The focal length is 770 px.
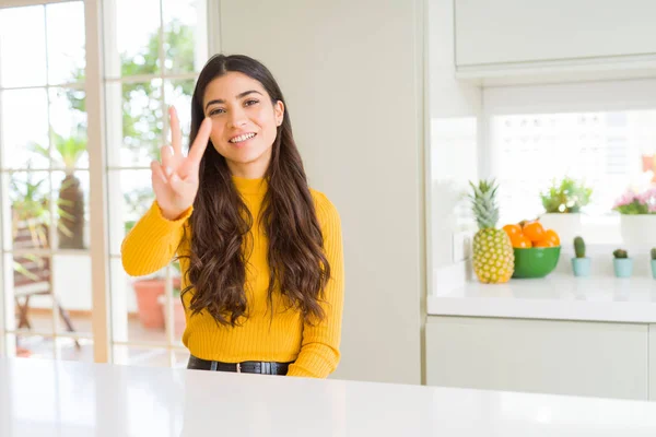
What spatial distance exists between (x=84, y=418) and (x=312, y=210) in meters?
0.88

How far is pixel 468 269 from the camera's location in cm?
286

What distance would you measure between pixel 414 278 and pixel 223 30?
3.50 feet

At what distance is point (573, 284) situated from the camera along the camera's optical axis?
2727mm

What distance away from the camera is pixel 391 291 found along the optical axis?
8.02ft

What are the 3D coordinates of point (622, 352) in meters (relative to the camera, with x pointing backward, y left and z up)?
(-2.28, -0.88, -0.40)

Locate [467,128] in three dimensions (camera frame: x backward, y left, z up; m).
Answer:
(-2.94, -0.54, 0.35)

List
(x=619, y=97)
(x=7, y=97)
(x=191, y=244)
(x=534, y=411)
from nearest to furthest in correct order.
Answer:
(x=534, y=411) → (x=191, y=244) → (x=619, y=97) → (x=7, y=97)

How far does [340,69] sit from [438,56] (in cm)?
33

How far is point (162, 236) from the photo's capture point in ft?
4.64

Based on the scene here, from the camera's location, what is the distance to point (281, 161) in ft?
5.88

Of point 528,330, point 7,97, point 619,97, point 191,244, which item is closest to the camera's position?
point 191,244

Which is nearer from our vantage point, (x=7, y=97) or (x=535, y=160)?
(x=535, y=160)

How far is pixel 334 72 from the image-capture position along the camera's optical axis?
8.14ft

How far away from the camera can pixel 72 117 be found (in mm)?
8711

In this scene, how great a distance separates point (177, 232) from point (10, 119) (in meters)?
5.23

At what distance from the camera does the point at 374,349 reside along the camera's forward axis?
8.11 feet

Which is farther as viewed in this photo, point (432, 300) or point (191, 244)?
point (432, 300)

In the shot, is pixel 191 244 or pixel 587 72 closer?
pixel 191 244

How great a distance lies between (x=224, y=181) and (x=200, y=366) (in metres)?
0.41

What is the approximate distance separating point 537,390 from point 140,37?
7499 mm

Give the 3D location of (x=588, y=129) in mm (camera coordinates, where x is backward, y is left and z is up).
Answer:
(-3074, -1046, 358)

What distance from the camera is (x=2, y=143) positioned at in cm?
347
